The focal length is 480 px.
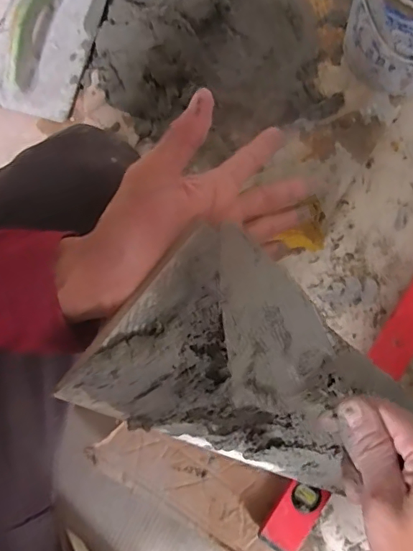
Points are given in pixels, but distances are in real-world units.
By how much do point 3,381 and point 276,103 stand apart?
0.491 m

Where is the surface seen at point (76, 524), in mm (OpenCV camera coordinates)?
(-163, 319, 669)

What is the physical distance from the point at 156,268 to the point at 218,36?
526 mm

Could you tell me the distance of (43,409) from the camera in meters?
0.395

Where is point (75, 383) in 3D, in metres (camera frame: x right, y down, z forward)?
(-0.074, 0.061, 0.296)

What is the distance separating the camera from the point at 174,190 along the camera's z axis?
27.9 cm

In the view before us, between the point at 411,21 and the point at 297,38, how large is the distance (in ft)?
0.707

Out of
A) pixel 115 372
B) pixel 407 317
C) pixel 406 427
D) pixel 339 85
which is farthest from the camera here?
pixel 339 85

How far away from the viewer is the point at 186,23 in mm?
658

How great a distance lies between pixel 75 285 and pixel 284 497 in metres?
0.428

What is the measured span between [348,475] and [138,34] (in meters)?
0.623

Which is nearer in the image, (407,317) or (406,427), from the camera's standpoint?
(406,427)

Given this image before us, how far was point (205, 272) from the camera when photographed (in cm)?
30.0

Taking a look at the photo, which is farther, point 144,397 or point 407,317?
point 407,317

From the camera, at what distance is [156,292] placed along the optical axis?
11.70 inches

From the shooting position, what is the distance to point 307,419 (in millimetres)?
412

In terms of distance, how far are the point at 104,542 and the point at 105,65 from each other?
2.092 feet

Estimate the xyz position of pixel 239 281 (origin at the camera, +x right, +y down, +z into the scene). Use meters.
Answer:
(0.022, 0.003, 0.307)

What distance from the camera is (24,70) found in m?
0.683

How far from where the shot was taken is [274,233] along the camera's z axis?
1.155 ft

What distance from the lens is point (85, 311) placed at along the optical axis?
0.311m

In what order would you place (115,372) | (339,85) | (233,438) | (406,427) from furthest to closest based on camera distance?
(339,85) > (233,438) > (115,372) > (406,427)

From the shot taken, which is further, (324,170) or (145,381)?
(324,170)
